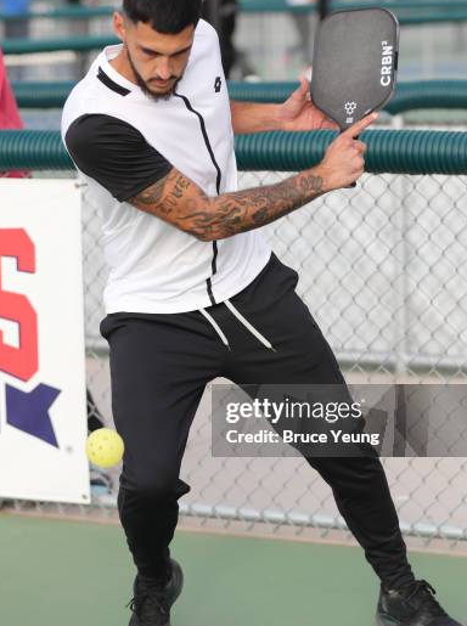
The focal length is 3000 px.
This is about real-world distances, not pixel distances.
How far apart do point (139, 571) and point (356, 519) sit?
24.5 inches

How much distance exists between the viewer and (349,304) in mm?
14046

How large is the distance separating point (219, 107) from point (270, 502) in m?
3.67

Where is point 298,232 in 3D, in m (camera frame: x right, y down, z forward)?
(0.29, -0.36, 13.54)

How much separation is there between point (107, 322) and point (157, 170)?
29.0 inches

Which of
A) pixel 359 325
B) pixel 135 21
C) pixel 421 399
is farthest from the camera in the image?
pixel 359 325

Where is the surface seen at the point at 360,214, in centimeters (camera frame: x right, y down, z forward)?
(60, -47, 1423)

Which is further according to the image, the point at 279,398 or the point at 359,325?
the point at 359,325

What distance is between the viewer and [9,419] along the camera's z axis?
33.6 ft

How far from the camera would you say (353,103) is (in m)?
7.50

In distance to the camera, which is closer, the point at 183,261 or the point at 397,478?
the point at 183,261

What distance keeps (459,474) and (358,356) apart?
7.72 feet

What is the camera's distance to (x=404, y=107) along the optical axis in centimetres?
1388

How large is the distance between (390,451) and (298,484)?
1.56 m

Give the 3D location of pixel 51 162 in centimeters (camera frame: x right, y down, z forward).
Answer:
(-62, -51, 1023)

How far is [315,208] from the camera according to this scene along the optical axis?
14.2 metres

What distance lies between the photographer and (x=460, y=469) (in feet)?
37.7

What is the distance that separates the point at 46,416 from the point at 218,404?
1.04 meters

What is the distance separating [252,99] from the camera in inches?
600

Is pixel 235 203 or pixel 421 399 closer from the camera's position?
pixel 235 203

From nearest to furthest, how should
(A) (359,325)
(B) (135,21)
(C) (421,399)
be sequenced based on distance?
(B) (135,21)
(C) (421,399)
(A) (359,325)

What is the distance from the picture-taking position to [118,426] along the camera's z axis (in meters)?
7.85

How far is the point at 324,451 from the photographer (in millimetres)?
8017
